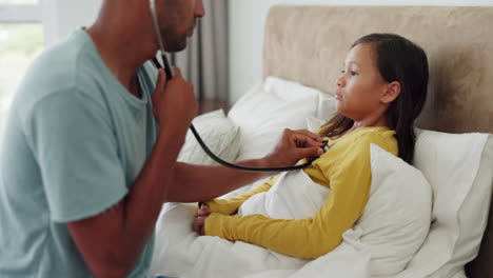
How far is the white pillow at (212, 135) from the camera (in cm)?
194.4
